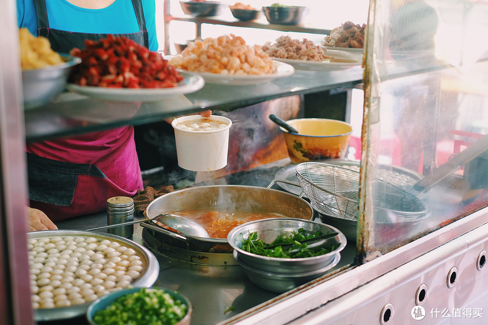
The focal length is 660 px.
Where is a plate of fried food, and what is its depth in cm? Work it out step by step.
Location: (128, 73)
Endpoints: (74, 67), (204, 84)
Apparent size = √((204 - 74)² + (84 - 67)²) = 131 px
Physical size ≈ 22.3 cm
Distance from the camera = focal length × physical size / apparent size = 660 × 22.3 / 131 = 112.4 cm
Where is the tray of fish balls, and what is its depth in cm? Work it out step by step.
Location: (83, 270)
Endpoints: (30, 278), (156, 258)
Apparent size = √((156 - 30)² + (278 - 258)²) = 128 px
Physical size ≈ 26.1 cm
Distance from the camera = focal length × physical size / apparent size = 660 × 26.1 / 128 = 134.6 cm
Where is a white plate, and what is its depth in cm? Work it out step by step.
Location: (141, 92)
Endpoints: (68, 90), (203, 85)
Apparent size = √((203 - 68)² + (90 - 85)²) = 135 px
Physical size ≈ 22.6 cm
Distance from the camera = focal length × physical size / apparent size = 660 × 22.6 / 135 = 110.5 cm
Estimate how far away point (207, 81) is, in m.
1.271
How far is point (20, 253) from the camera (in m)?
1.051
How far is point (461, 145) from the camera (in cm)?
179.4
